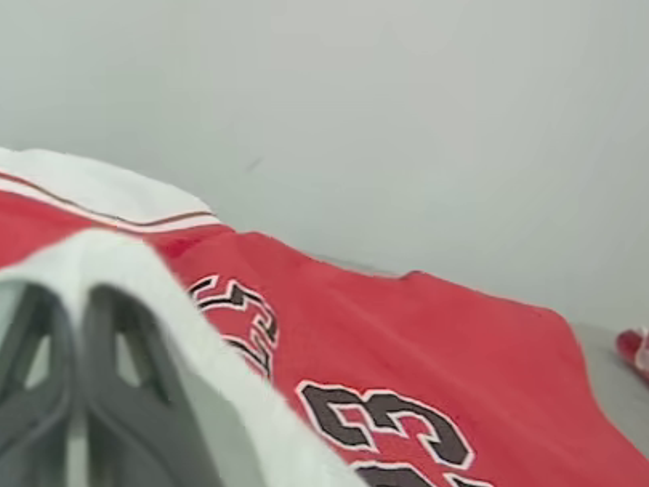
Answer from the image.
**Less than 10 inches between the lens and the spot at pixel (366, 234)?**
No

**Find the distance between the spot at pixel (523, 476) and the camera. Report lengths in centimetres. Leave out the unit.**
36.1

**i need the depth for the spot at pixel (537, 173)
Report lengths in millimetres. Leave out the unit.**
757

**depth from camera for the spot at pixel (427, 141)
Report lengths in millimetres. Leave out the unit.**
694

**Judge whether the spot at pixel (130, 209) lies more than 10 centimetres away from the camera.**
Yes

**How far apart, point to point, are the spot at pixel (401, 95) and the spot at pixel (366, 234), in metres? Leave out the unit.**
0.123

